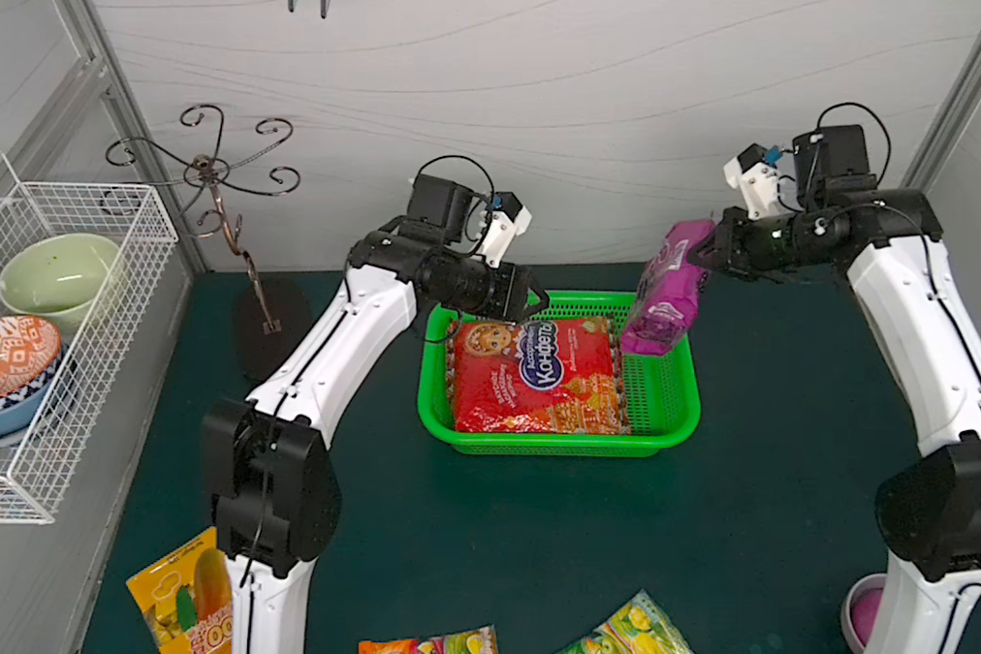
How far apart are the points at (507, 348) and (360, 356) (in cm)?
41.7
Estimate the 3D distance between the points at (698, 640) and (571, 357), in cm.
39.1
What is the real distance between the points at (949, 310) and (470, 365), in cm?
59.5
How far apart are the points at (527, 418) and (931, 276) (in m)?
0.51
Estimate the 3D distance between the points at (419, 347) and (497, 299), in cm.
24.2
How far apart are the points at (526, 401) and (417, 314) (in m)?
0.32
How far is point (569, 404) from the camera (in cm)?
96.6
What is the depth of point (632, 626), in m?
0.82
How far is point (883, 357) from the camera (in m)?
1.13
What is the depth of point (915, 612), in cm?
58.0
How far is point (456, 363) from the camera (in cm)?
101.7
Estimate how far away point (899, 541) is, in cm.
56.0
